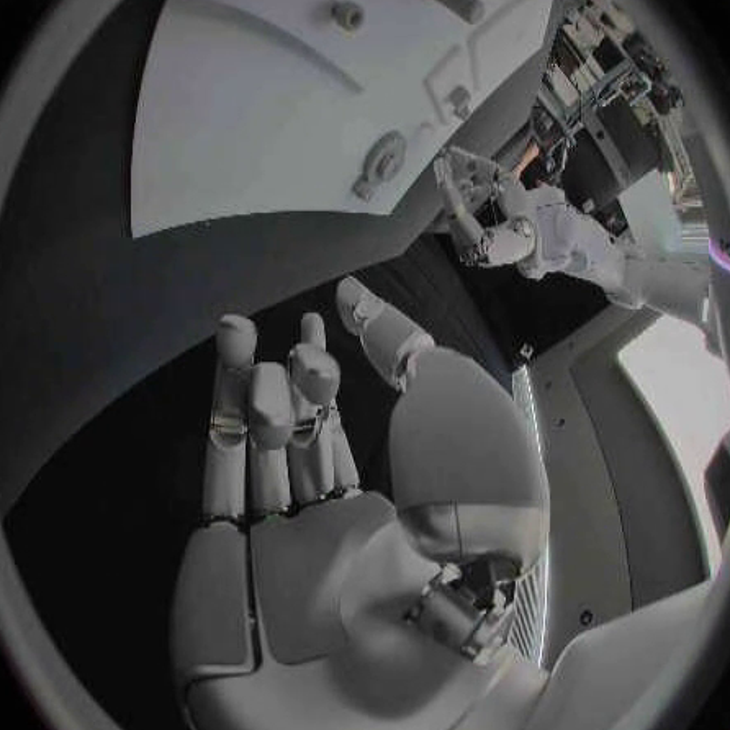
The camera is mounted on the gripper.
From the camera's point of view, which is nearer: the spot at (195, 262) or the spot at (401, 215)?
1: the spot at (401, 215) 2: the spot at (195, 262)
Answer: 2
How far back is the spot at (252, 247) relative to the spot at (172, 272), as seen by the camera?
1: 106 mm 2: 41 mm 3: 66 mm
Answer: 3
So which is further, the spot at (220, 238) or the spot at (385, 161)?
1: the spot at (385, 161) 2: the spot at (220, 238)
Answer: 1
